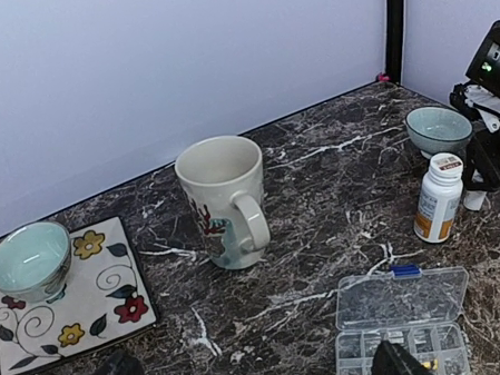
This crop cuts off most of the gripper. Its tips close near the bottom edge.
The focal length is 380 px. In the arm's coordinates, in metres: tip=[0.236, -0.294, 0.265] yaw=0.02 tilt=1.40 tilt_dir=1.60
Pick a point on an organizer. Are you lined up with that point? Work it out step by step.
Organizer: at (407, 306)
Going straight down, the gripper lands: below the image
Error right in the image ~ 0.132 m
Error up in the image ~ 0.161 m
Image right, in the arm's axes = (cos(yaw), sin(yaw)) = (cos(0.02), sin(0.02)) = (1.000, 0.020)
Image up, in the arm's axes = (-sin(yaw), cos(yaw)) = (-0.020, 1.000)
Move = error right * image right + error up * image up = 0.132 * (1.000, 0.020) + 0.161 * (-0.020, 1.000) = (0.129, 0.164) m
New position = tip + move = (0.236, -0.294) + (0.129, 0.164) = (0.365, -0.130) m
Distance to move = sqrt(0.129**2 + 0.164**2) = 0.209 m
Lined up (within 0.02 m)? 0.209 >= 0.02, so no
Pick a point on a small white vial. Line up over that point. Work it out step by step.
Small white vial: at (441, 191)
Going straight down, the gripper lands: below the image
Error right in the image ~ 0.196 m
Error up in the image ~ 0.262 m
Image right, in the arm's axes = (cos(yaw), sin(yaw)) = (cos(0.02), sin(0.02)) = (1.000, 0.020)
Image up, in the arm's axes = (-sin(yaw), cos(yaw)) = (-0.020, 1.000)
Move = error right * image right + error up * image up = 0.196 * (1.000, 0.020) + 0.262 * (-0.020, 1.000) = (0.191, 0.266) m
New position = tip + move = (0.236, -0.294) + (0.191, 0.266) = (0.427, -0.028) m
Distance to move = sqrt(0.191**2 + 0.266**2) = 0.327 m
Lined up already (within 0.02 m)? 0.327 >= 0.02, so no
